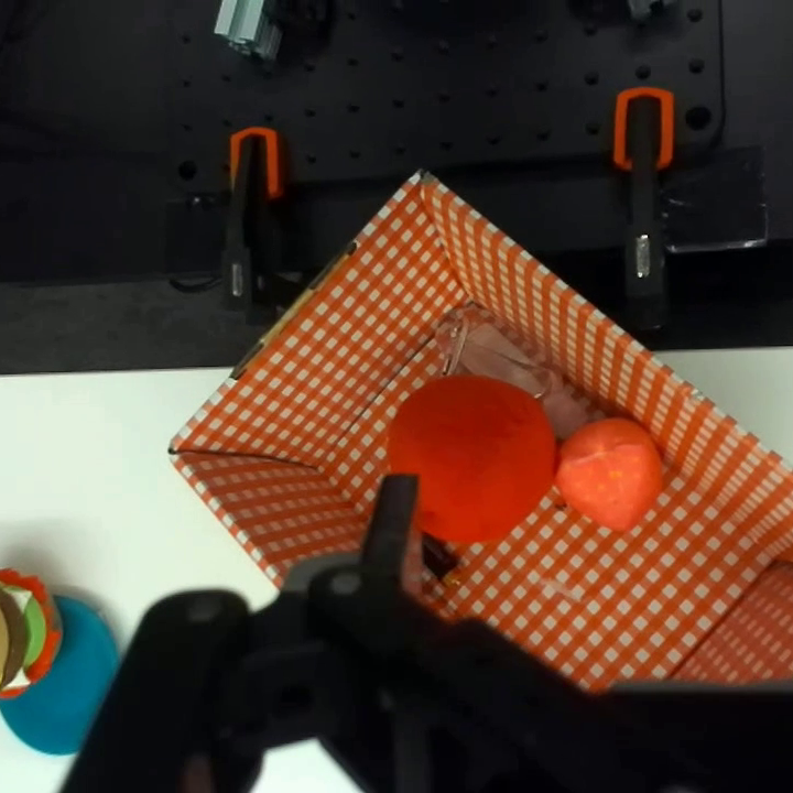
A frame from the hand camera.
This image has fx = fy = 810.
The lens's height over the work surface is 453 mm.
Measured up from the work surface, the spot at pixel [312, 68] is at 46 mm.
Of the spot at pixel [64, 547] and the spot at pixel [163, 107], the spot at pixel [64, 547] is lower.
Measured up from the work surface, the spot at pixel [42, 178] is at 42 mm.
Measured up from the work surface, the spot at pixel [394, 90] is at 46 mm.
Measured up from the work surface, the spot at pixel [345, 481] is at 29 mm.
